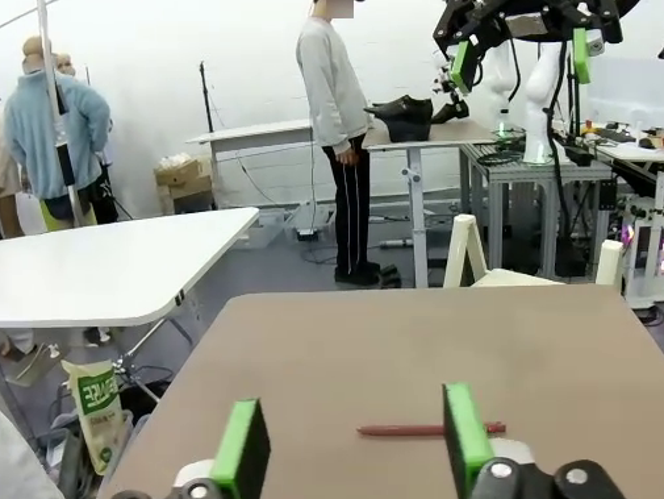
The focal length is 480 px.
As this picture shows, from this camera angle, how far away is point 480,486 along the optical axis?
9.3 cm

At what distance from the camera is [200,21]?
382.1 centimetres

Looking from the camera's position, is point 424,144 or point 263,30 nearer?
point 424,144

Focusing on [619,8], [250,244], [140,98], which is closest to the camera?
[619,8]

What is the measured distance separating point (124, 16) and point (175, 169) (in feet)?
5.59

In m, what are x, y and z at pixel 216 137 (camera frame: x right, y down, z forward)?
(-0.916, -0.891, 3.648)

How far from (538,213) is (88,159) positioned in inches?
97.81

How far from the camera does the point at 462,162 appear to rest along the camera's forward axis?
10.192ft

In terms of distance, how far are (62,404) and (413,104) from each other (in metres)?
2.13

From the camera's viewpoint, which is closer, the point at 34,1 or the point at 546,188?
the point at 546,188

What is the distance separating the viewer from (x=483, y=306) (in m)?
0.64

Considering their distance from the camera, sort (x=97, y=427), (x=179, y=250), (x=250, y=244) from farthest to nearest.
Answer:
(x=250, y=244), (x=97, y=427), (x=179, y=250)

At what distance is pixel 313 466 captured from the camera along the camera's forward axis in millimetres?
402

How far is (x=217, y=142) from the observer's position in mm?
3803

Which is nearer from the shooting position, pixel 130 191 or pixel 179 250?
pixel 179 250

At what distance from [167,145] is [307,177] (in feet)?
4.60

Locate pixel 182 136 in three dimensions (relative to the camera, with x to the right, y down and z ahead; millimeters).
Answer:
(-1388, -1059, 4208)

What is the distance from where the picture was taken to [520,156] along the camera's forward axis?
7.328 feet

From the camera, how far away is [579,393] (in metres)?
0.44

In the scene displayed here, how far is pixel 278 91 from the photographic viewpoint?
396.6 centimetres

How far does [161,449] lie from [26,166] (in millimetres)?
2390

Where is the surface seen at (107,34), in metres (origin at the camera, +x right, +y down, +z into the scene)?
(-2.158, -2.085, 3.931)

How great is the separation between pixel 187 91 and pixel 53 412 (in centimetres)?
307.4
